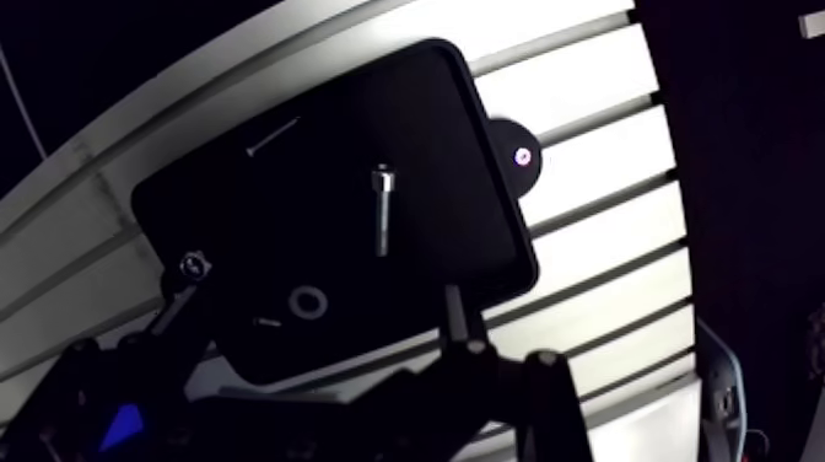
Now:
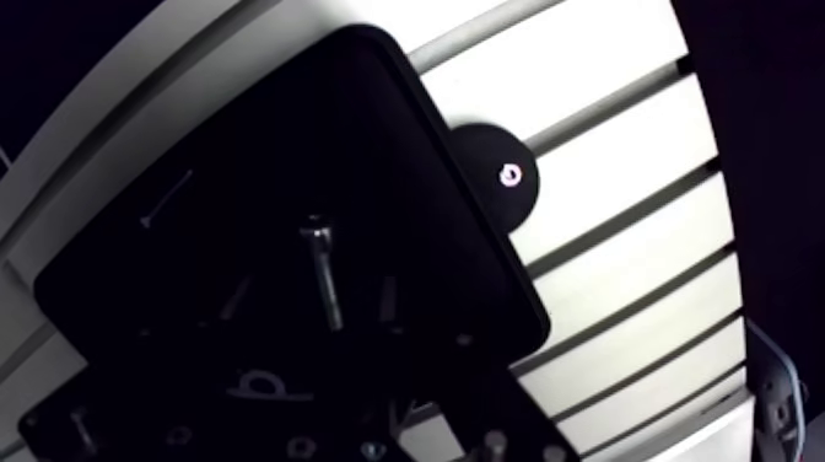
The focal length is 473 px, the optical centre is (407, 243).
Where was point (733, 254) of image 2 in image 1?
[685, 249]
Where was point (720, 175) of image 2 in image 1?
[676, 182]
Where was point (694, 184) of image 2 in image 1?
[655, 186]
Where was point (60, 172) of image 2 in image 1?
[174, 106]
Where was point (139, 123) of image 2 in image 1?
[258, 79]
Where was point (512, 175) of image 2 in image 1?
[524, 156]
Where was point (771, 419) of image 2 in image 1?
[717, 406]
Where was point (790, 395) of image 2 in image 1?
[733, 385]
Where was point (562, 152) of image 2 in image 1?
[561, 149]
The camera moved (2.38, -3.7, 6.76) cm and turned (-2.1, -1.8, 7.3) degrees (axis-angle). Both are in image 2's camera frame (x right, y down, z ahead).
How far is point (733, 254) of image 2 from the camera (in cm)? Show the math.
In image 1: (685, 249)
Lens distortion: too large to triangulate
Depth ≈ 20.2 cm
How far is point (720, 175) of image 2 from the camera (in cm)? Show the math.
In image 1: (676, 182)
Lens distortion: too large to triangulate
Depth ≈ 18.3 cm
